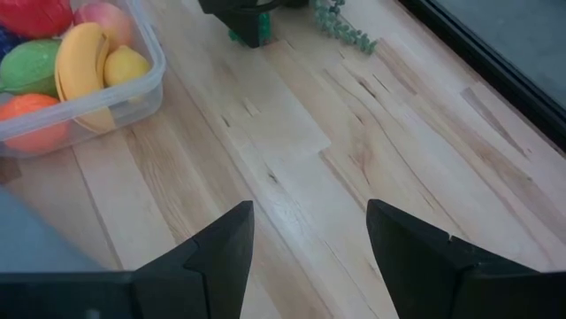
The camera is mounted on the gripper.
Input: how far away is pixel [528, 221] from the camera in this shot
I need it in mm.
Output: About 283 mm from the camera.
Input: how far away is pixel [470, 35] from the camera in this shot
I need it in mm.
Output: About 362 mm from the camera.
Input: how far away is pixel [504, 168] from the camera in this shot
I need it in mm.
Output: About 306 mm from the camera.
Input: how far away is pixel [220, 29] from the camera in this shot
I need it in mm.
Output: About 350 mm from the camera.
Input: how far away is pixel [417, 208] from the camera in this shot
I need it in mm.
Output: About 277 mm from the camera.
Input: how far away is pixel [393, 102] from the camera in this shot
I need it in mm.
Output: About 328 mm from the camera.
